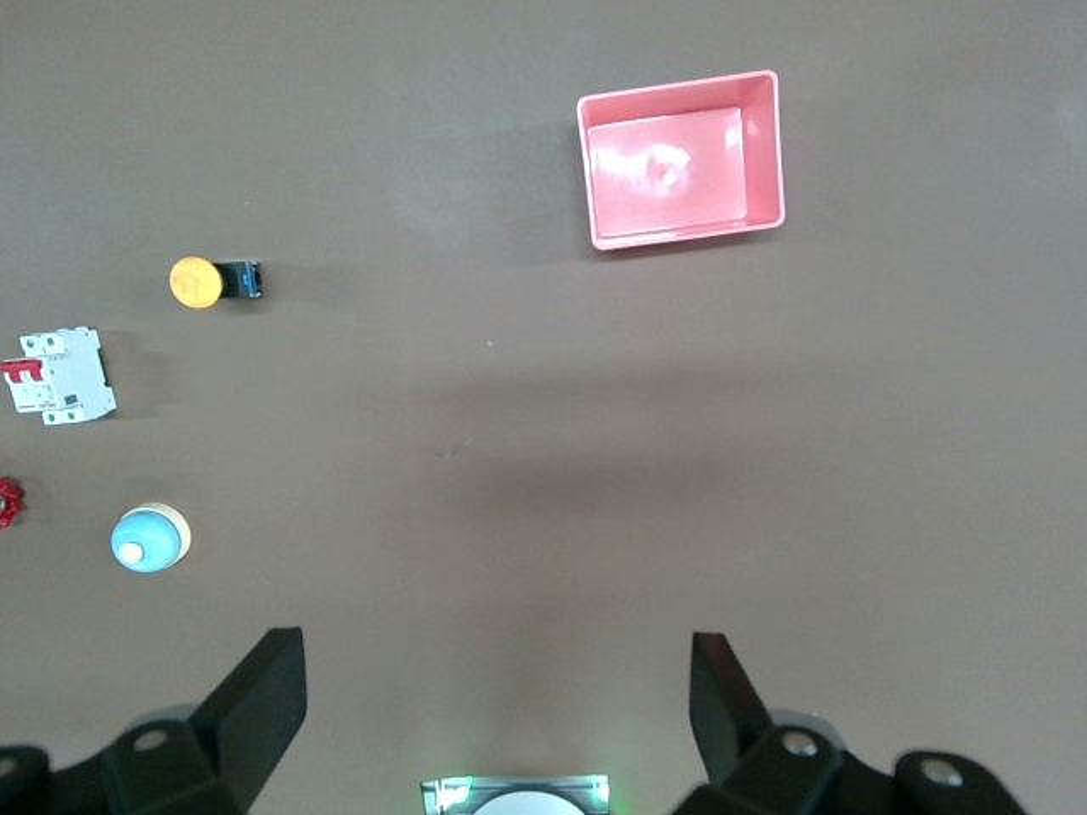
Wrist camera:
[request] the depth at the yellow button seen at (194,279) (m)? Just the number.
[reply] 0.498
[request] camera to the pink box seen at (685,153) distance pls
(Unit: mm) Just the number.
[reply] 540
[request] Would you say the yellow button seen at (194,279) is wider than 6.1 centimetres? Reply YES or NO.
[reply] NO
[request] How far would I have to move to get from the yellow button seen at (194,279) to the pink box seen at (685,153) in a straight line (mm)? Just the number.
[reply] 401
